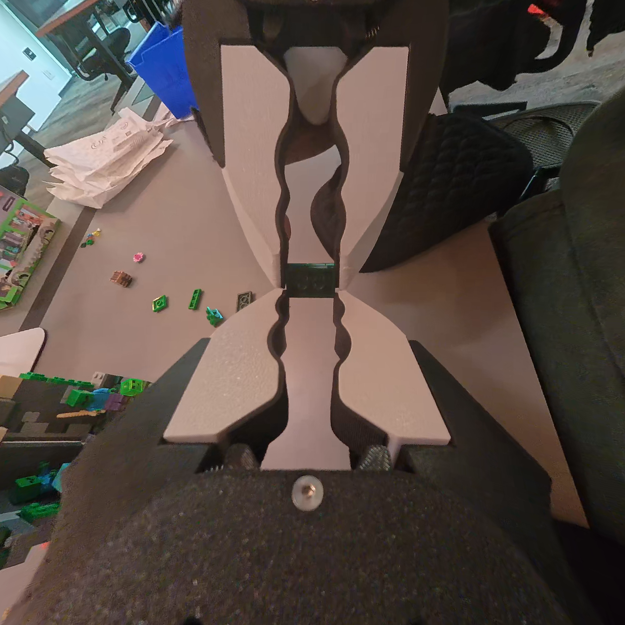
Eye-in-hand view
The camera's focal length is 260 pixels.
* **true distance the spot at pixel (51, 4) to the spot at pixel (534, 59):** 409.7 centimeters
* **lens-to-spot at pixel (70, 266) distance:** 41.8 centimeters
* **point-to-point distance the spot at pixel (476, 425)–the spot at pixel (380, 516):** 3.6 centimeters
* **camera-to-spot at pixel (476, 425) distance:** 6.6 centimeters
